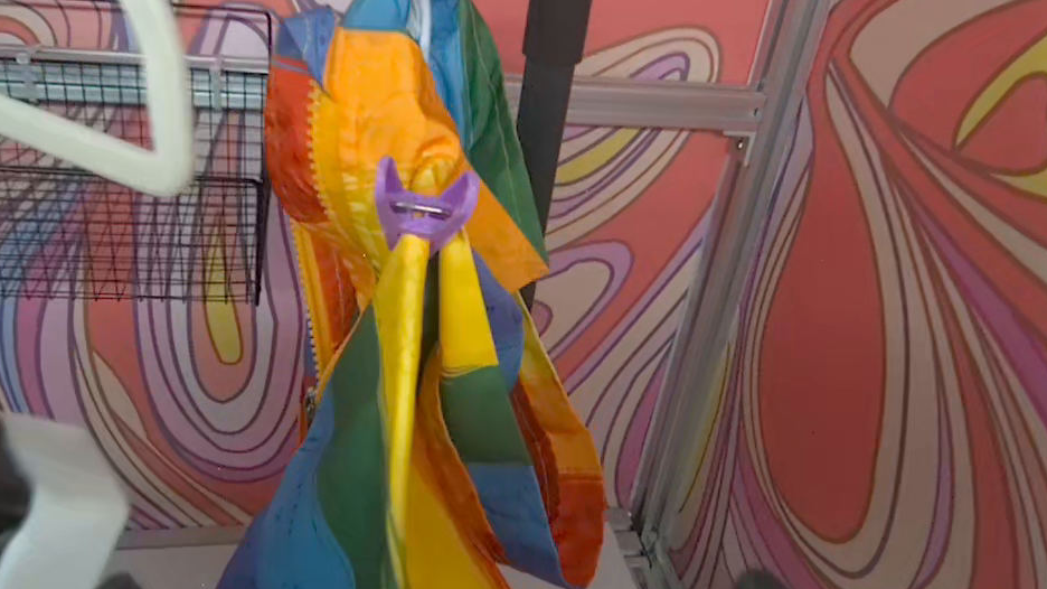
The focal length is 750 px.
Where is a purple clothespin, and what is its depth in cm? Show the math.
Location: (413, 213)
Endpoints: (374, 200), (472, 215)
Apparent span = √((472 − 374)² + (215 − 200)²) = 99 px
Physical span ≈ 2.9 cm
Distance from the camera = focal length × physical span / apparent span = 750 × 2.9 / 99 = 22.0 cm
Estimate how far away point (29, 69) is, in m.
0.537
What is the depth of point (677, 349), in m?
0.770
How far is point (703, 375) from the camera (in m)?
0.757
